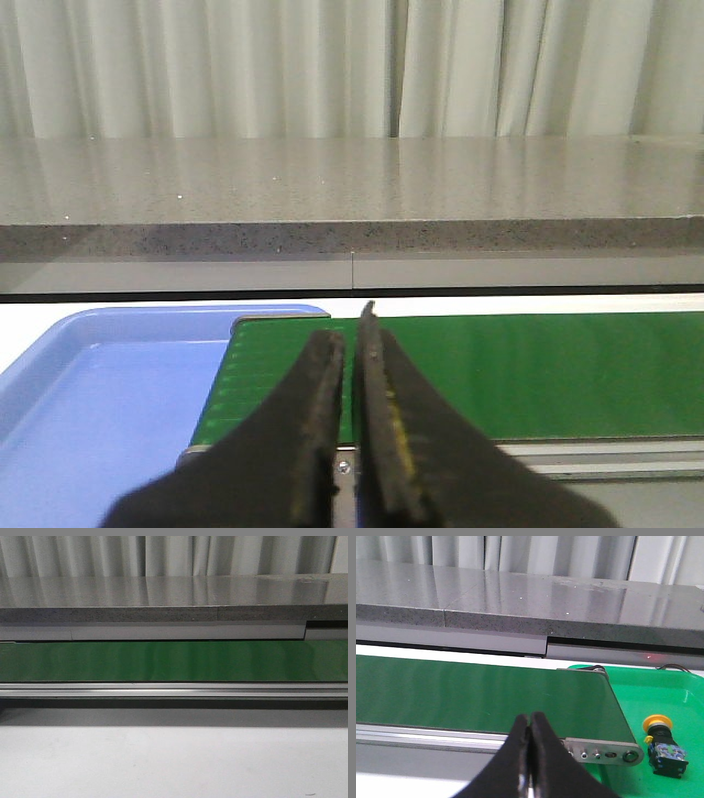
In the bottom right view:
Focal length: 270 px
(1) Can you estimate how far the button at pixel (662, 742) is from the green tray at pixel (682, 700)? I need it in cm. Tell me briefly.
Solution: Estimated: 18.4 centimeters.
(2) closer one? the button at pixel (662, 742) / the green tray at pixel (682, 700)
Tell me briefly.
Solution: The button, by the look of it.
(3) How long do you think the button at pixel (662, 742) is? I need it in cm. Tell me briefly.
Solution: 8.3 centimeters end to end.
